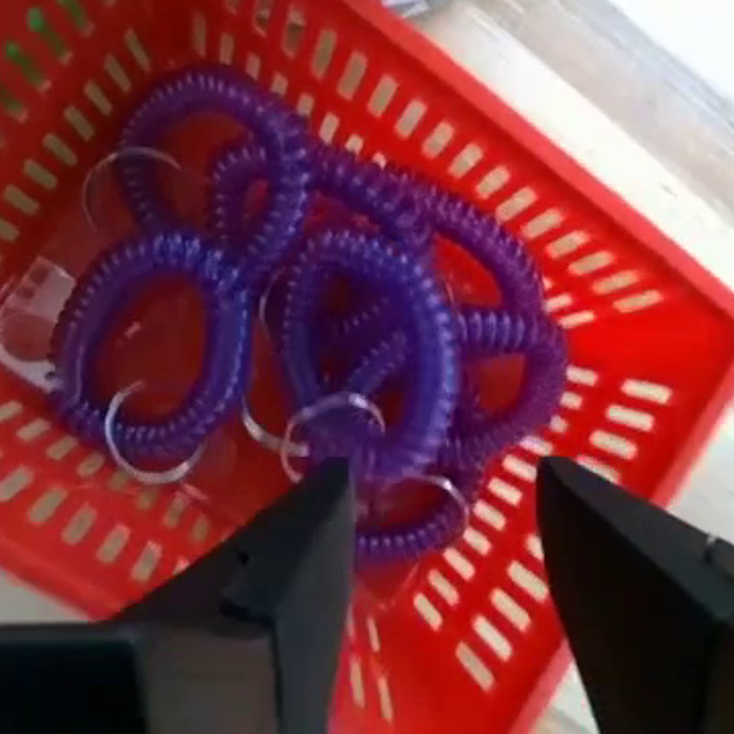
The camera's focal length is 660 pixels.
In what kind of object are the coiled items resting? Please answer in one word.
Basket
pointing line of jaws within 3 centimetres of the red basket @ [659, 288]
no
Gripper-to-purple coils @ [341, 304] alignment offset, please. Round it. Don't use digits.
left two centimetres; up one centimetre
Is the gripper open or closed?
The gripper is open.
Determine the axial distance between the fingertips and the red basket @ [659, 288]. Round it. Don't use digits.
four centimetres
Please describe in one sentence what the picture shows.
The picture shows two dark gripper fingers positioned over a red slotted plastic basket that holds several purple spiral coils with metal rings.
